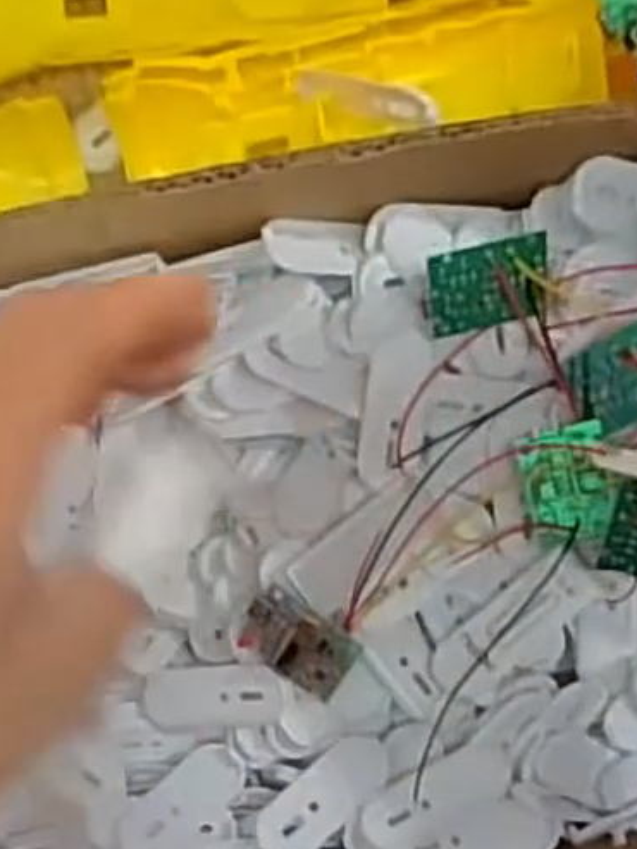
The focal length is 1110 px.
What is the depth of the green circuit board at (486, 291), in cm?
32.7
